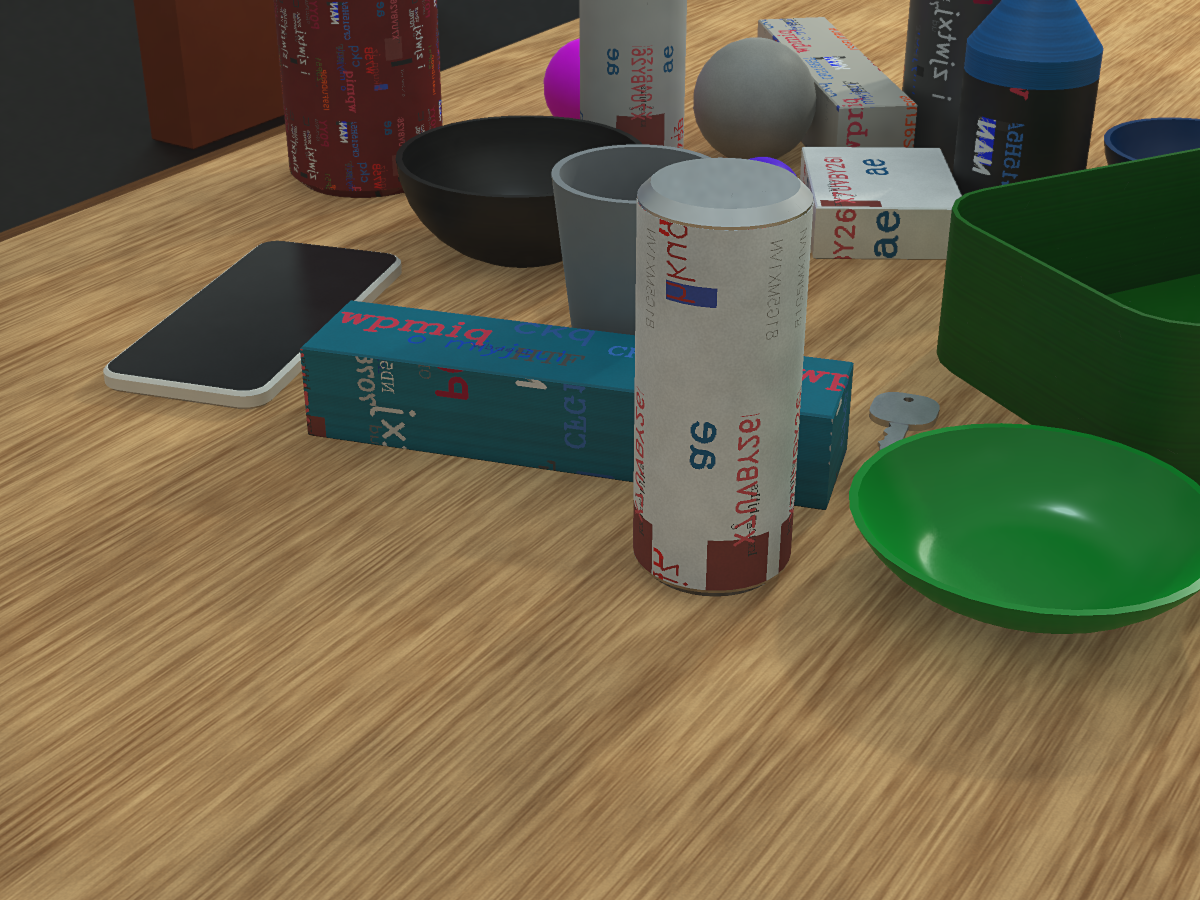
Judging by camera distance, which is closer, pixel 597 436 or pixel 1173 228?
pixel 597 436

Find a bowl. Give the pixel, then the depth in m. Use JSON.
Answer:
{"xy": [1032, 526], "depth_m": 0.579}

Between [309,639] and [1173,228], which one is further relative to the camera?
[1173,228]

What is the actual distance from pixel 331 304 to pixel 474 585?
224 mm

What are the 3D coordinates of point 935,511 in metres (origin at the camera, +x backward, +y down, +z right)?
(-0.581, 0.021, 0.116)

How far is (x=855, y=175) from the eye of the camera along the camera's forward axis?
2.711 ft

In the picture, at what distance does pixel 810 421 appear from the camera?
0.58 m

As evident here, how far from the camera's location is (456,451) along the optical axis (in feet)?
2.06

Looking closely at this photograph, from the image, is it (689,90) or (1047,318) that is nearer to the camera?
(1047,318)

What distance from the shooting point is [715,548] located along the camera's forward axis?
21.04 inches

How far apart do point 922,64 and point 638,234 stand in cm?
43.2

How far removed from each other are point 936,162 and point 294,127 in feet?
1.08

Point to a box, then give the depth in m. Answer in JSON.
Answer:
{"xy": [879, 202], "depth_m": 0.793}

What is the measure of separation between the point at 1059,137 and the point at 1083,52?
40 mm

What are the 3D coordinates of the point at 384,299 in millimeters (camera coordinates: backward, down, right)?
(-760, -68, -98)

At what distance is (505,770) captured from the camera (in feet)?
1.55

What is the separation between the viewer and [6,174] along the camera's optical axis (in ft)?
9.43

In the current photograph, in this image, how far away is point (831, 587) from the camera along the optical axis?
553 mm

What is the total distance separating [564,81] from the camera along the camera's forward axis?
93.1 cm
